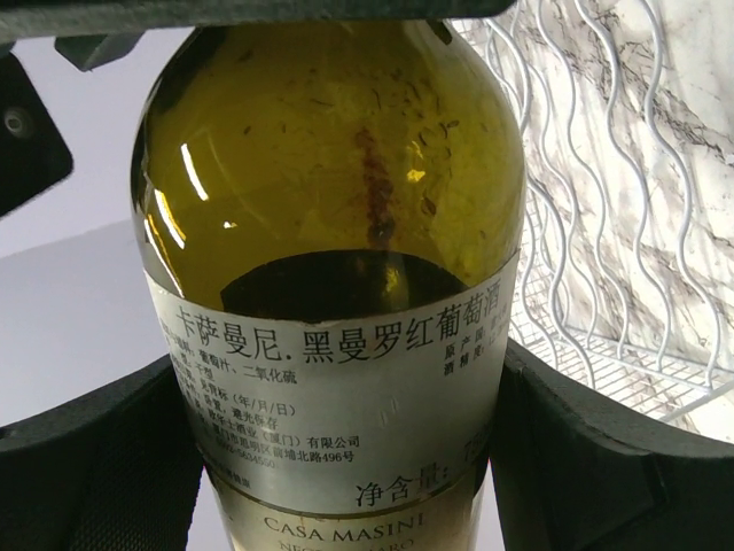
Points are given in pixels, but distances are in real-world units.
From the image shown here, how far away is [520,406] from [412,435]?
0.110 feet

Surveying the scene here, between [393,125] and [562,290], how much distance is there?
0.469 meters

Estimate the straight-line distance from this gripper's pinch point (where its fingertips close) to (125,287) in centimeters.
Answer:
65.4

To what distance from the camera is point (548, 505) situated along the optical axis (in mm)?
90

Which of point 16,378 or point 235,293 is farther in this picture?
point 16,378

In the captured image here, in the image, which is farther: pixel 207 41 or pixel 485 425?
pixel 485 425

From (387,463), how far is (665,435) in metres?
0.044

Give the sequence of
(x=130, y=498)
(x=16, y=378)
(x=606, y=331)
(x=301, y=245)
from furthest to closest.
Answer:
1. (x=16, y=378)
2. (x=606, y=331)
3. (x=130, y=498)
4. (x=301, y=245)

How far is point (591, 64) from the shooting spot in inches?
14.31

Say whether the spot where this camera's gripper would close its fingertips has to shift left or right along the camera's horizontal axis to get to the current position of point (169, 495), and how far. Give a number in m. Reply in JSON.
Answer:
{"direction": "left", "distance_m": 0.038}

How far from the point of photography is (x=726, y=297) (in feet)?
1.039

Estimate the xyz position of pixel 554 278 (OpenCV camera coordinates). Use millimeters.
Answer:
(183, 3, 482)

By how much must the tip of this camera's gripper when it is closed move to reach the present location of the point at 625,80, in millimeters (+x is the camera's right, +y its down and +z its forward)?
(183, -154, 189)

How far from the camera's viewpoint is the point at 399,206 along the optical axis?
0.070 m

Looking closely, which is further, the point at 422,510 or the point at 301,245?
the point at 422,510

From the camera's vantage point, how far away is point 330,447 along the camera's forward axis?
0.083 metres

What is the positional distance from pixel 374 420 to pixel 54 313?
2.453ft

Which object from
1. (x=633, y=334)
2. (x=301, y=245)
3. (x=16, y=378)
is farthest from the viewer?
(x=16, y=378)

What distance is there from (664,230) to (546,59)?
0.170 m

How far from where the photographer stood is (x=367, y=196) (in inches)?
2.70

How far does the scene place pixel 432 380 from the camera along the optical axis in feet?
0.265

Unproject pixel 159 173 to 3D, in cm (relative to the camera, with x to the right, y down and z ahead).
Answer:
(-3.0, -1.5, 7.2)

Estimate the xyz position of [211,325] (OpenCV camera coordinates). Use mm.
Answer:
(-23, 7, 75)

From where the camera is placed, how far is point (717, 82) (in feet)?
0.912

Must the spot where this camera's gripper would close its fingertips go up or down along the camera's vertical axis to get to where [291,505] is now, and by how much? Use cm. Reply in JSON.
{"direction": "down", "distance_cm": 2.3}

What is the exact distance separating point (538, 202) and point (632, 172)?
0.127 meters

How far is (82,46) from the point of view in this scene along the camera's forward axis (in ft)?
0.421
